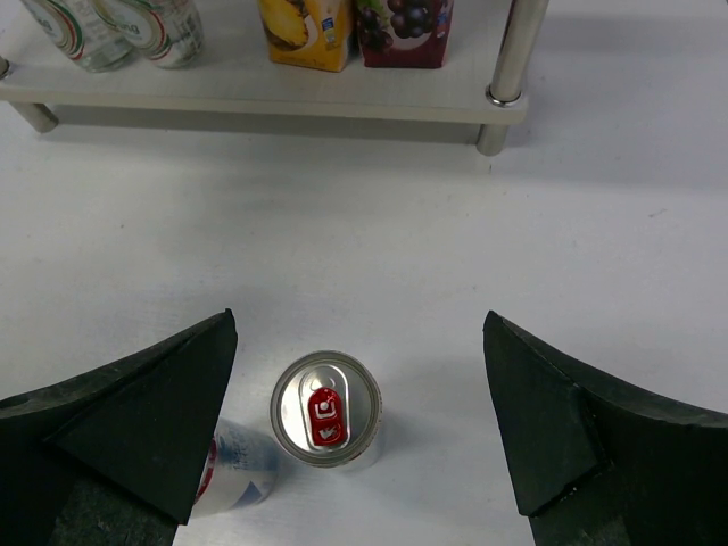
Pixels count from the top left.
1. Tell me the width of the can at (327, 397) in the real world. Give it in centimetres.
5.1 centimetres
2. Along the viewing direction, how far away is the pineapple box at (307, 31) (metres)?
0.353 metres
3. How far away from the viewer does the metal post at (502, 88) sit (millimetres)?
355 millimetres
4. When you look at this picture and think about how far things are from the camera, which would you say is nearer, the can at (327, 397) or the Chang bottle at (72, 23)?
the can
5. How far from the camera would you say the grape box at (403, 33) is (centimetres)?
35.1 centimetres
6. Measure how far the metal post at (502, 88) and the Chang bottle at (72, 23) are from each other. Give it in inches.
13.7 inches
